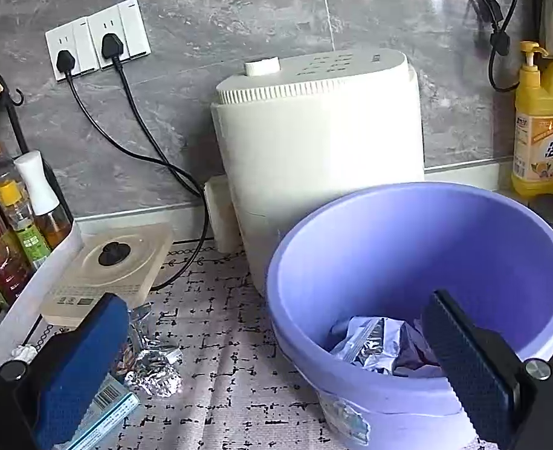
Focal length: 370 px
The distance between the lens and the point at (197, 316) is 45 cm.
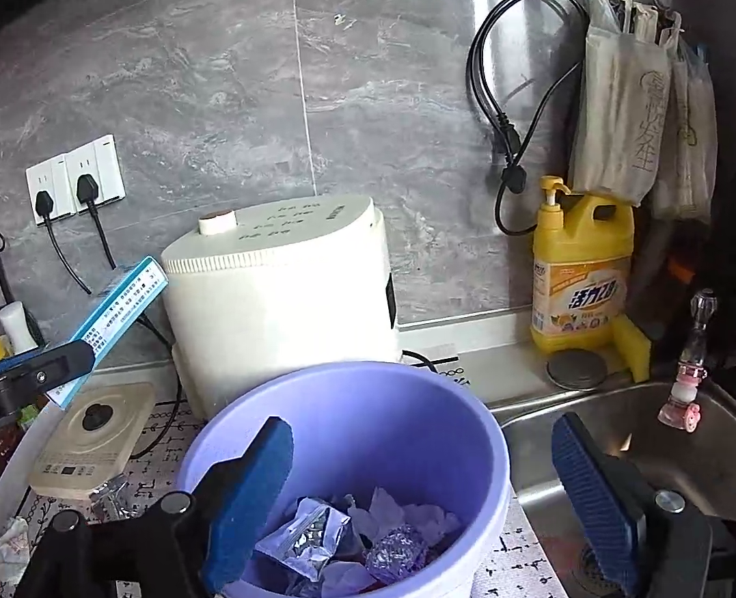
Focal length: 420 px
The distance between the lens and the point at (227, 281) is 30 cm.
